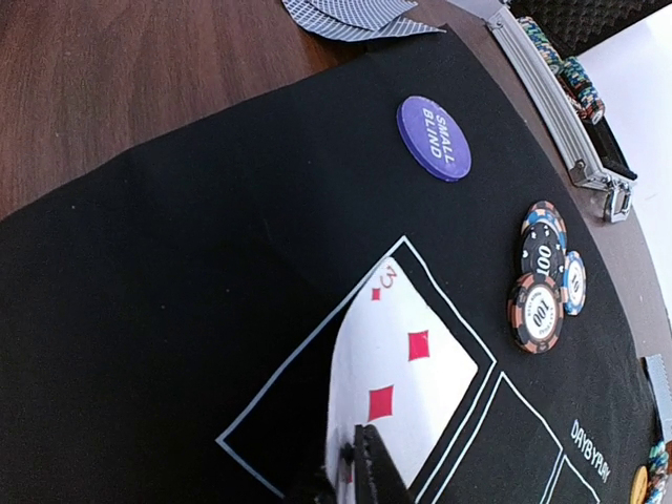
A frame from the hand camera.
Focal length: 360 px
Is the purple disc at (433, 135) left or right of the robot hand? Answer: Right.
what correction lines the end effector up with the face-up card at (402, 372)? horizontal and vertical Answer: Right 1.9cm; up 0.5cm.
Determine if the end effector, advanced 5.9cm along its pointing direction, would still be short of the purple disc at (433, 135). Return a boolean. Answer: True
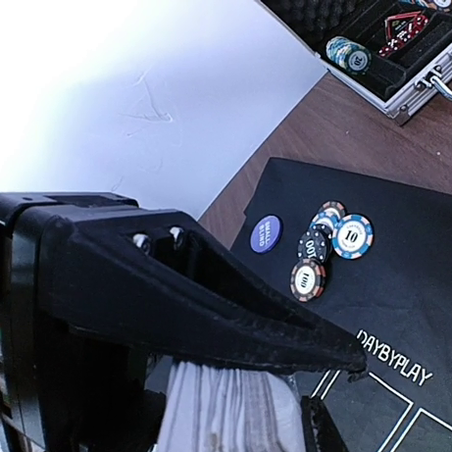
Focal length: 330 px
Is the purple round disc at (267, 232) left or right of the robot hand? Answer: Left.
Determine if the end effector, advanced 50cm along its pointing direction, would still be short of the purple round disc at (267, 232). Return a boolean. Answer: False
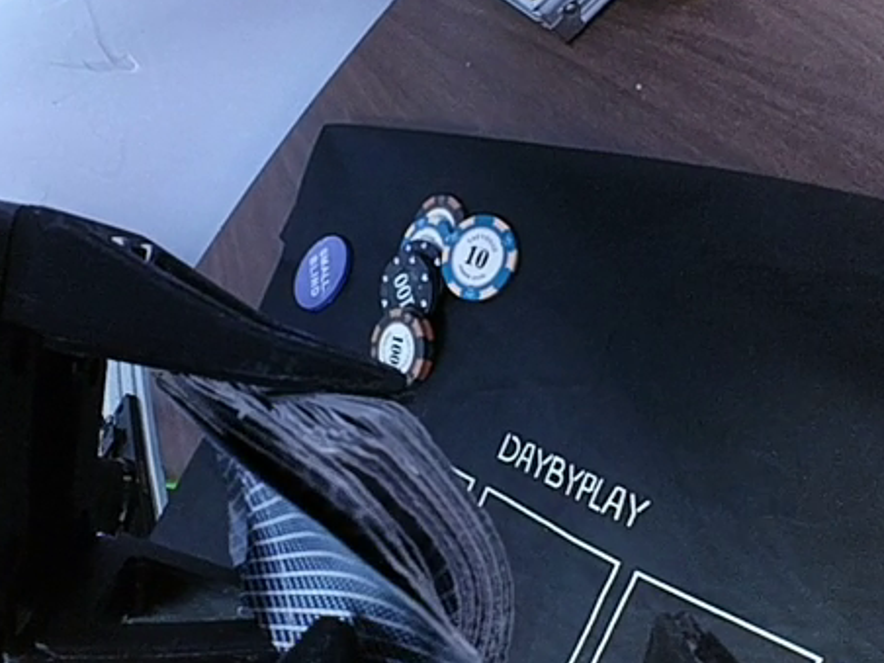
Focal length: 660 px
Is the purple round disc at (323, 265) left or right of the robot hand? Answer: Left.
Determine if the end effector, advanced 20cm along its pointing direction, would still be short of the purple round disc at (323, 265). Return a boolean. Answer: True
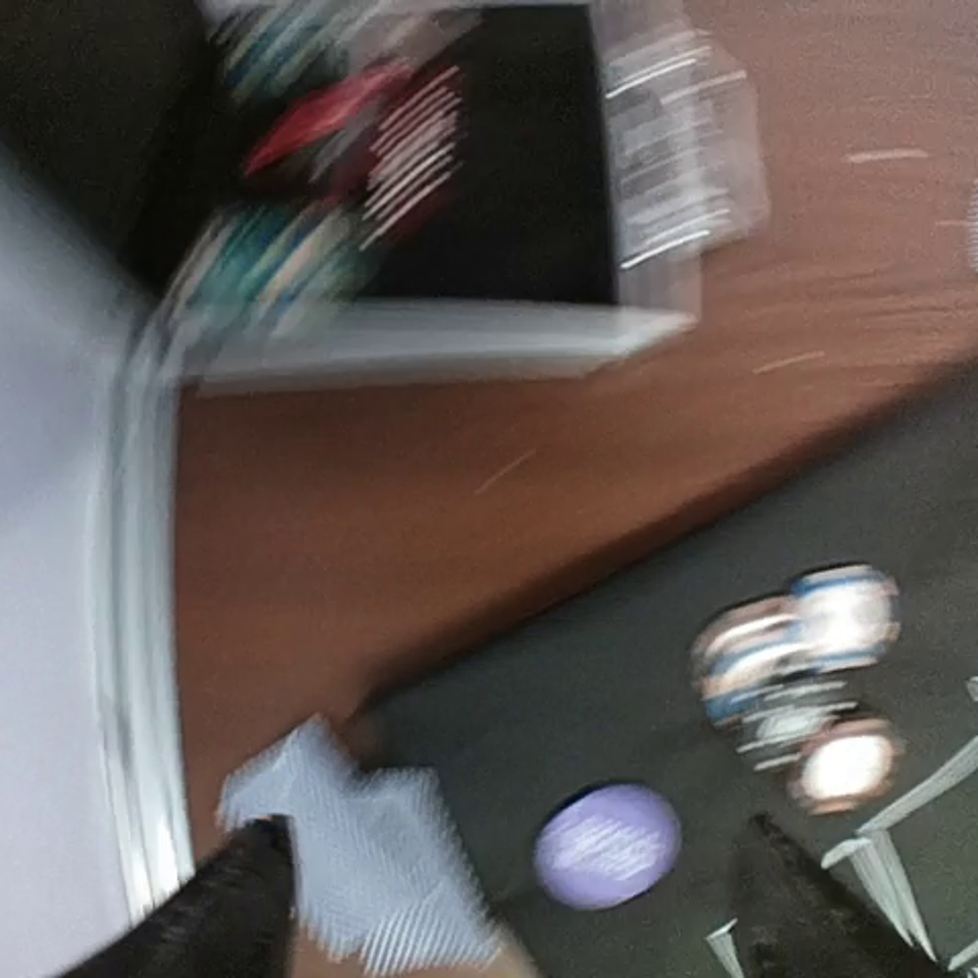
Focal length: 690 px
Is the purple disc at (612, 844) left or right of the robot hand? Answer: Right.
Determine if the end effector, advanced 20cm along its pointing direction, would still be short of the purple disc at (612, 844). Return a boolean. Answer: False
